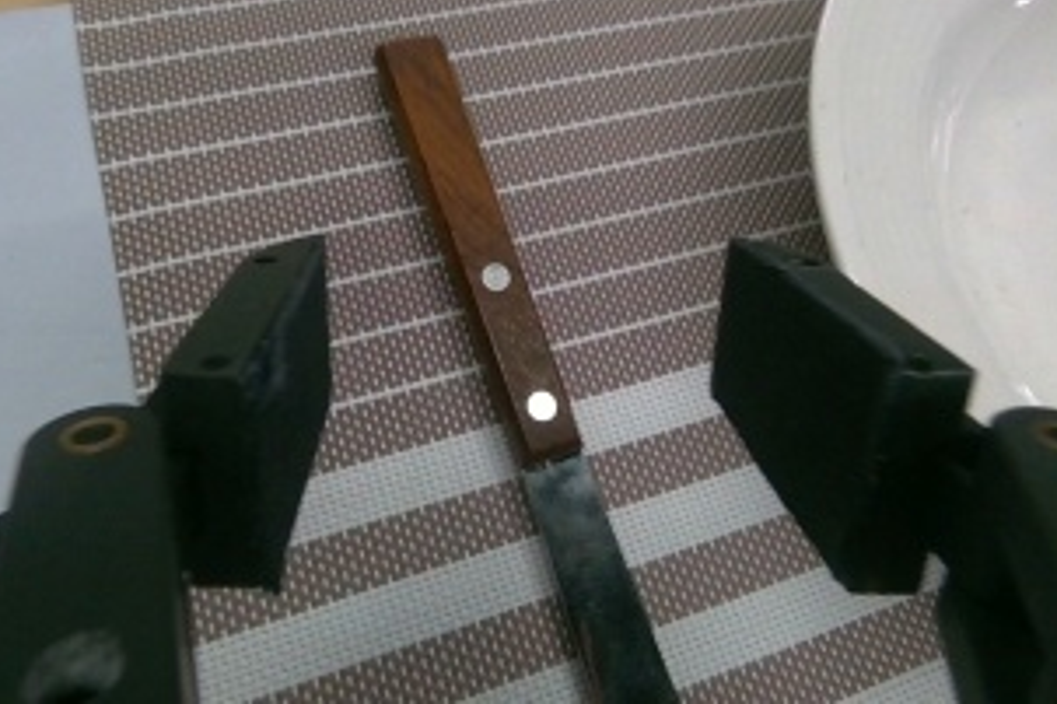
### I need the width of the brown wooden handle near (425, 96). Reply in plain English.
The estimated width of the brown wooden handle near (425, 96) is 13 mm.

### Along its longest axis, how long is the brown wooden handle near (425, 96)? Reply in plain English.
In real life, the brown wooden handle near (425, 96) is about 98 mm long.

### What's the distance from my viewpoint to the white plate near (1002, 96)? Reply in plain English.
Relative to the camera, the white plate near (1002, 96) sits at a depth of 188 mm.

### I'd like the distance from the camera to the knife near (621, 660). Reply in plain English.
Measured from the camera, the knife near (621, 660) is 137 mm away.

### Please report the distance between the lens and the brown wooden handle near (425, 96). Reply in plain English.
Seen from the camera, the brown wooden handle near (425, 96) lies at a depth of 169 mm.

